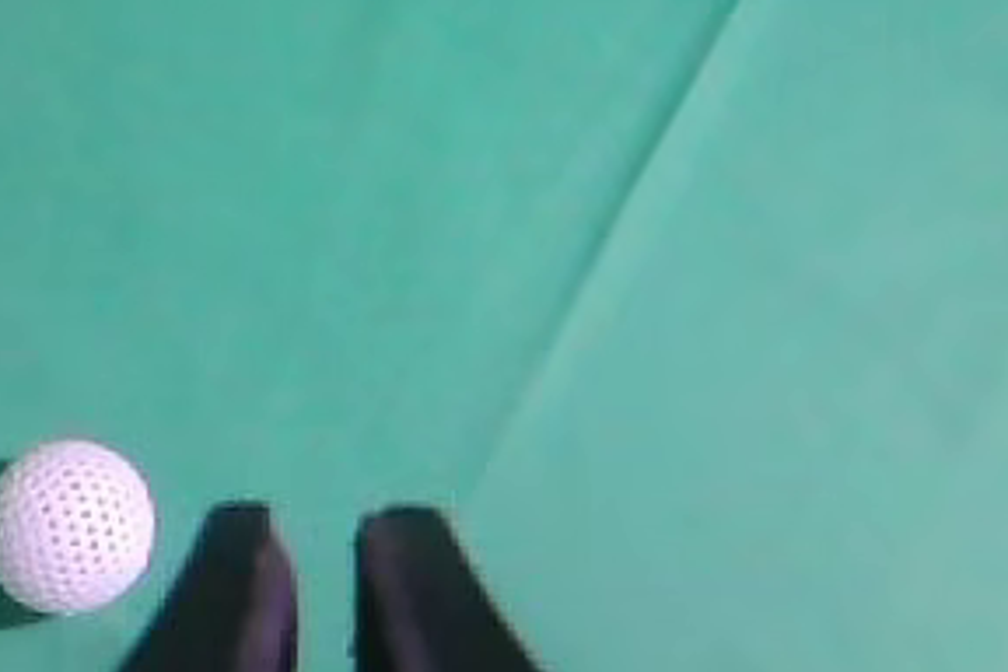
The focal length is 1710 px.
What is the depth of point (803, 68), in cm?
48.4
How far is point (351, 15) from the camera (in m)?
0.487
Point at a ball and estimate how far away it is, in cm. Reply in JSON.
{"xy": [64, 512], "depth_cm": 39.9}
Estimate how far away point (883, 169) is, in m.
0.474
